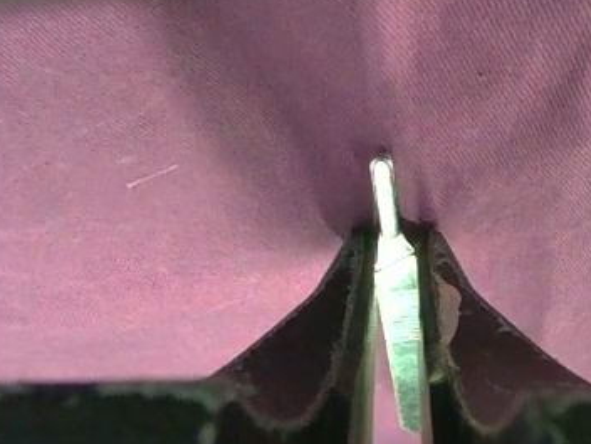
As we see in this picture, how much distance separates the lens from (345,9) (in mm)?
96

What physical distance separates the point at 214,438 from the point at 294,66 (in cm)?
7.9

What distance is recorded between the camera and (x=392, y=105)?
4.42 inches

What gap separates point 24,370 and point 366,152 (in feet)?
0.414

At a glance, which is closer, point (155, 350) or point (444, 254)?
point (444, 254)

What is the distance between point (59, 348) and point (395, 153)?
0.111 m

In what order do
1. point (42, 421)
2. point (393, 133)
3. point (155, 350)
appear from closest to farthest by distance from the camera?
point (42, 421), point (393, 133), point (155, 350)

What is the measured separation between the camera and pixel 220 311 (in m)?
0.175

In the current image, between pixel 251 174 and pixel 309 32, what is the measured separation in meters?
0.035

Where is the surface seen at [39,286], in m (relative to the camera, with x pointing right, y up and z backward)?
(-0.054, -0.013, -0.166)

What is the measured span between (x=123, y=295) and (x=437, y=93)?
0.298 feet

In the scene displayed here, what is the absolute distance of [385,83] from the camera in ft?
0.356

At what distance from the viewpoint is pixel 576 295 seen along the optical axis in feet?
0.541

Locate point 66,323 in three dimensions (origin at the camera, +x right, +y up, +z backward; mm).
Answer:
(-52, -23, -181)

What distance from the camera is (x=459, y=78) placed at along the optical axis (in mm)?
107

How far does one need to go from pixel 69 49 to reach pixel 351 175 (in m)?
0.050

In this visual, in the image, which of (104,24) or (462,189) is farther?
(462,189)

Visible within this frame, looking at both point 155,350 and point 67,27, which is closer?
point 67,27

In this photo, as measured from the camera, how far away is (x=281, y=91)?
0.111 meters

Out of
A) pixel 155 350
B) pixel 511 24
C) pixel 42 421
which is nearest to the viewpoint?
pixel 42 421

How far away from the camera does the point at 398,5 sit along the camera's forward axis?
9.5 centimetres

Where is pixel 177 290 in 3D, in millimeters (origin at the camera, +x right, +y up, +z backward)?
(-25, -14, -166)

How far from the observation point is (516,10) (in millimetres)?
95
